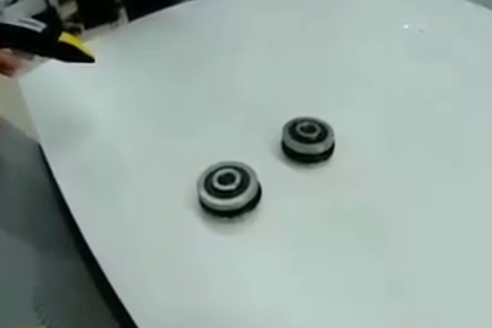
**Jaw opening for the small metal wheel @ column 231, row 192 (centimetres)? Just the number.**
4.1

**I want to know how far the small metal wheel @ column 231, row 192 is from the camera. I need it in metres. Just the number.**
0.206

